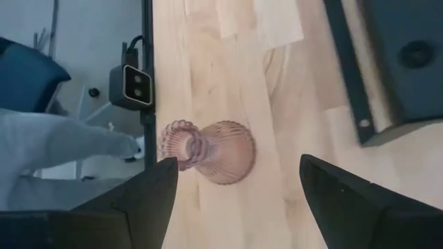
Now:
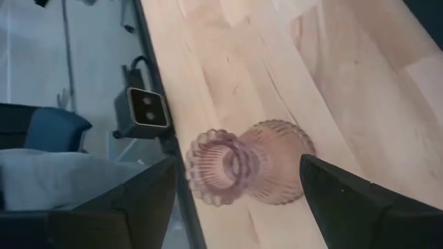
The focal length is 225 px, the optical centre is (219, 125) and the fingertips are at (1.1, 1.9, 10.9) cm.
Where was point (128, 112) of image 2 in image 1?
[121, 85]
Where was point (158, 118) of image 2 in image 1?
[144, 96]
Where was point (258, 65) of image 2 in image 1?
[233, 76]
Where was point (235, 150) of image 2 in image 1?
[194, 137]
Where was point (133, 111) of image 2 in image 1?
[125, 86]
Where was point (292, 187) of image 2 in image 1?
[233, 173]
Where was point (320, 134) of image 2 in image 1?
[262, 140]
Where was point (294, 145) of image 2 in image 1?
[241, 144]
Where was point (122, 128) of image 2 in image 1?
[110, 97]
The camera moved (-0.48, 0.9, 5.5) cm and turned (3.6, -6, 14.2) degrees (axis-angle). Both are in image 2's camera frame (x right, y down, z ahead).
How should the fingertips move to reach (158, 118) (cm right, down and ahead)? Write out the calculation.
Match in image 1: (144, 96)
Lens distortion: small
Corrected for the turn = (144, 96) rotated by (-3.6, 6, -14.2) degrees = (166, 127)
Parallax in y = 127 - 118 = 9 px, too small to triangulate
Estimated depth ≈ 23.7 cm
Right of the camera = (x - centre x) × depth / focal length = (158 - 219) × 23.7 / 225 = -6.4 cm
Down from the camera = (y - centre y) × depth / focal length = (118 - 125) × 23.7 / 225 = -0.7 cm
Offset = (right, down, depth) - fingertips = (-6.4, -0.7, 23.7) - (1.1, 1.9, 10.9) = (-7.5, -2.6, 12.8) cm
Would closing now pinch that exact spot? no
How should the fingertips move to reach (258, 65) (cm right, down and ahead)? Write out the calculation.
Match in image 1: (233, 76)
Lens distortion: small
Corrected for the turn = (233, 76) rotated by (-3.6, 6, -14.2) degrees = (246, 85)
Parallax in y = 85 - 65 = 20 px
Pixels from centre = 85 - 125 = -40 px
Depth = (focal length × move down - pixels from centre × move ahead) / parallax = (225 × 0.9 - (-40) × 5.5) / 20 = (202.5 - (-220)) / 20 = 422.5 / 20 = 21.1 cm
Right of the camera = (x - centre x) × depth / focal length = (258 - 219) × 21.1 / 225 = 3.7 cm
Down from the camera = (y - centre y) × depth / focal length = (65 - 125) × 21.1 / 225 = -5.6 cm
Offset = (right, down, depth) - fingertips = (3.7, -5.6, 21.1) - (1.1, 1.9, 10.9) = (2.6, -7.5, 10.2) cm
Would closing now pinch that exact spot? no
